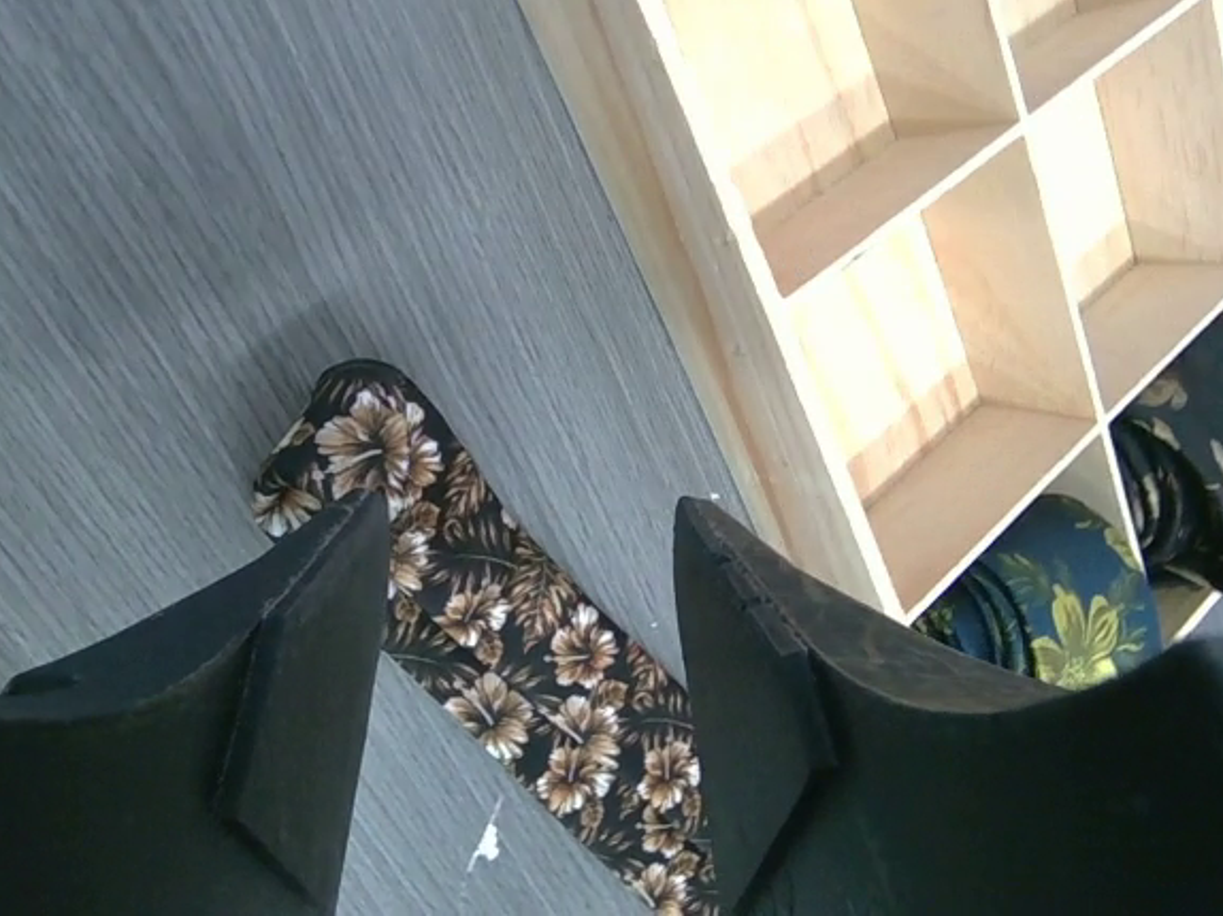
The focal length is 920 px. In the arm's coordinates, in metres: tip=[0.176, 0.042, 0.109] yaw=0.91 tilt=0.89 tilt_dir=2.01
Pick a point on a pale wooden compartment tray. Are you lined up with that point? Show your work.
Pale wooden compartment tray: at (979, 118)
Where the gripper would land, going straight down: (376, 457)
Error right in the picture ≈ 0.187 m
Error up in the picture ≈ 0.092 m
Picture right, in the arm's axes = (cos(yaw), sin(yaw)) = (cos(0.91), sin(0.91)) = (0.614, 0.790)
Picture up, in the arm's axes = (-sin(yaw), cos(yaw)) = (-0.790, 0.614)
Move = error right × picture right + error up × picture up = 0.187 × (0.614, 0.790) + 0.092 × (-0.790, 0.614) = (0.042, 0.204) m
Goal = tip + move = (0.176, 0.042) + (0.042, 0.204) = (0.218, 0.246) m
Distance to move = √(0.042² + 0.204²) = 0.208 m
Lined up (within 0.02 m)? 0.208 ≥ 0.02, so no
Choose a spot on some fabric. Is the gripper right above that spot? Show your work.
Fabric: at (572, 704)
Where the gripper would land, going straight down: (376, 457)
Error right in the picture ≈ 0.065 m
Error up in the picture ≈ -0.082 m
Picture right, in the arm's axes = (cos(yaw), sin(yaw)) = (cos(0.91), sin(0.91)) = (0.614, 0.790)
Picture up, in the arm's axes = (-sin(yaw), cos(yaw)) = (-0.790, 0.614)
Move = error right × picture right + error up × picture up = 0.065 × (0.614, 0.790) + (-0.082) × (-0.790, 0.614) = (0.105, 0.001) m
Goal = tip + move = (0.176, 0.042) + (0.105, 0.001) = (0.281, 0.043) m
Distance to move = √(0.105² + 0.001²) = 0.105 m
Lined up (within 0.02 m)? 0.105 ≥ 0.02, so no
